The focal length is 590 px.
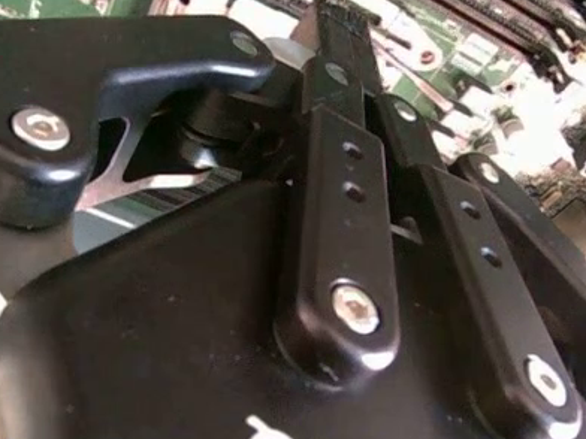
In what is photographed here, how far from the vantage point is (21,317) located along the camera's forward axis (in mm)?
65

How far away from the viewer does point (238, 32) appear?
0.13m

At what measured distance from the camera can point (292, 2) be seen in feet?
0.61

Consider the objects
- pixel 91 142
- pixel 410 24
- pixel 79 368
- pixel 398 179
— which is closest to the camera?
pixel 79 368

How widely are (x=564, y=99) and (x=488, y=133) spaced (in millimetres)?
27

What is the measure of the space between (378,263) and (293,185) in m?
0.02

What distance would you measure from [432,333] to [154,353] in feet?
0.14

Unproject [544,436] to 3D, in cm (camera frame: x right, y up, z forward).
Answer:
(3.3, -2.8, 7.8)

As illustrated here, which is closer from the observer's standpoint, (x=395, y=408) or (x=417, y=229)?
(x=395, y=408)

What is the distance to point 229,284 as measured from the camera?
8.0 centimetres

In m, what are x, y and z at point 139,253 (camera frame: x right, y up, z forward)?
(-0.020, -0.004, 0.077)

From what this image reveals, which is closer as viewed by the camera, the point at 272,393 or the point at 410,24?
the point at 272,393

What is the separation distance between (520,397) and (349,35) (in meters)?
0.12

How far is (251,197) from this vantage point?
0.317ft

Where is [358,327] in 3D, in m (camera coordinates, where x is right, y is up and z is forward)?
(0.008, -0.014, 0.075)

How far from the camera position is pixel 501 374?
80 millimetres

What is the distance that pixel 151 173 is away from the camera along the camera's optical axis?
0.13 m

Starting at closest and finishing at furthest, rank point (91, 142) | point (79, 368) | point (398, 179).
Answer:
1. point (79, 368)
2. point (91, 142)
3. point (398, 179)

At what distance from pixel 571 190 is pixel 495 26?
0.08 m

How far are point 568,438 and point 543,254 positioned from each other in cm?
4.8

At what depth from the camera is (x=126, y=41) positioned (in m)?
0.11

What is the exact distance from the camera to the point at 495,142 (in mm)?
218

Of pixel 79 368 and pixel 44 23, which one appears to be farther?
pixel 44 23
